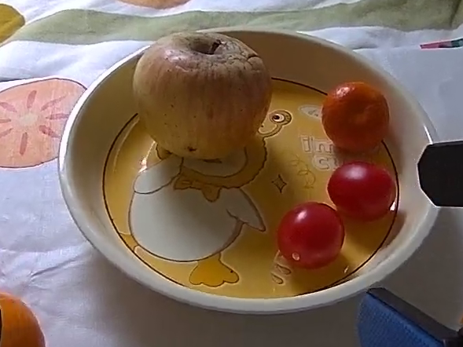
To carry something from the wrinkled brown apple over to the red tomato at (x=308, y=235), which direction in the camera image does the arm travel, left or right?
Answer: right
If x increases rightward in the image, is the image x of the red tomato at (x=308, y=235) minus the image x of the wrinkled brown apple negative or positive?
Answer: positive
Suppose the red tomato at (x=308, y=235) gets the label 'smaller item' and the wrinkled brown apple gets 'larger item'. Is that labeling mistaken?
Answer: no
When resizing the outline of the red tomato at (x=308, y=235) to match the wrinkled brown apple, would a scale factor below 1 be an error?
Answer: yes
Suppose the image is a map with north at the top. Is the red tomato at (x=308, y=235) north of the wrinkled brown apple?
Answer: no
